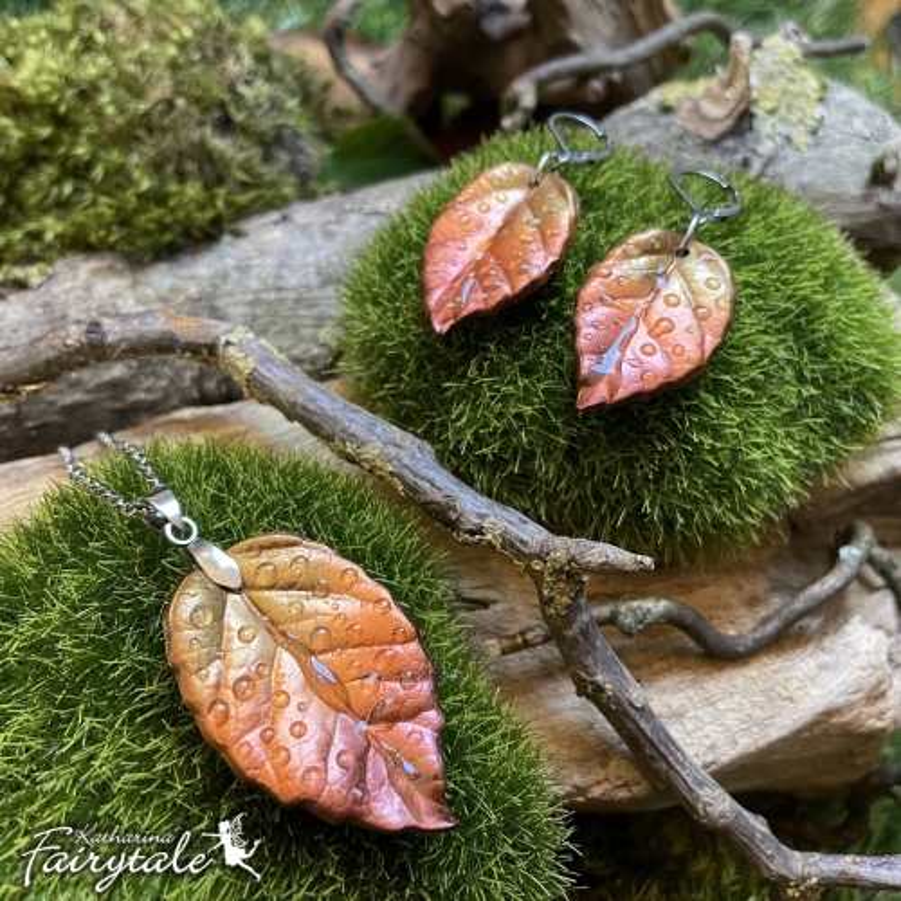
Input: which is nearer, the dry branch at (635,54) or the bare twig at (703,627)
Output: The bare twig.
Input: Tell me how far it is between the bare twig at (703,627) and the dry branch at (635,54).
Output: 12.9 cm.
